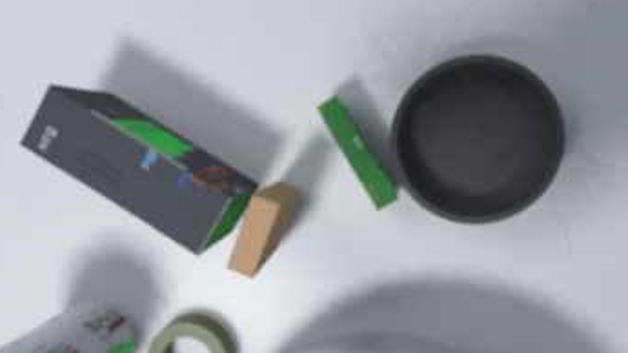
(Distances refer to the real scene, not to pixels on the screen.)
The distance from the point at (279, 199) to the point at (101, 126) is 0.094 m.
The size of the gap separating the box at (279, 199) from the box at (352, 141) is 0.034 m.
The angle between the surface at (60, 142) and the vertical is 90 deg.
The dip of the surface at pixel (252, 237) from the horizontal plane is 0 deg.
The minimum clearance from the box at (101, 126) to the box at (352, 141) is 0.053 m.
